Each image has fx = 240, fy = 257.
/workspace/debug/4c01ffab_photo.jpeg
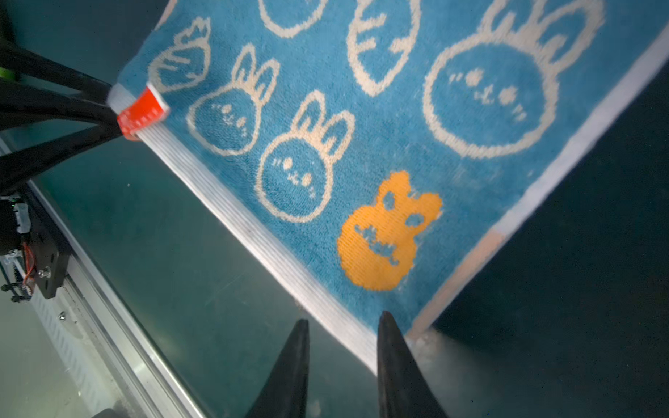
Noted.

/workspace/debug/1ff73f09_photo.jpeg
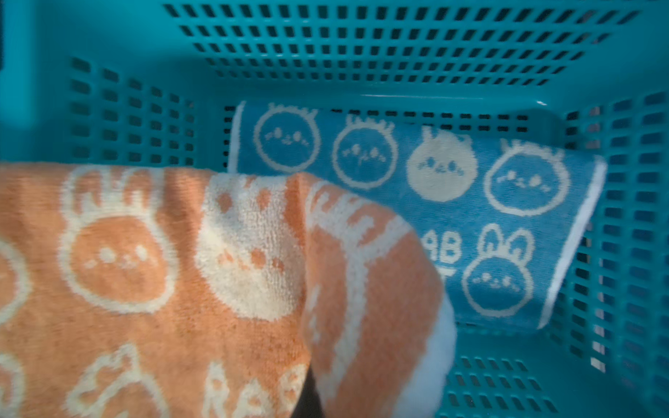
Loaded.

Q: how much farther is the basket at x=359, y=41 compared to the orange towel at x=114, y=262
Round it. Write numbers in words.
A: Two inches
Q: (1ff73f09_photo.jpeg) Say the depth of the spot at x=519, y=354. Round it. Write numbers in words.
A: Eight inches
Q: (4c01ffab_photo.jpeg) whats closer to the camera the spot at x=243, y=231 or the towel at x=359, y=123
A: The towel at x=359, y=123
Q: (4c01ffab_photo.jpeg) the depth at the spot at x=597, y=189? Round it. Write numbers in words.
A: Four inches
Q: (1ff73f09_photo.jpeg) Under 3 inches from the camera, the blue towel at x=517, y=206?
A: No
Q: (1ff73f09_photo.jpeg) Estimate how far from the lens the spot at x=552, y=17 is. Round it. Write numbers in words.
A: Five inches
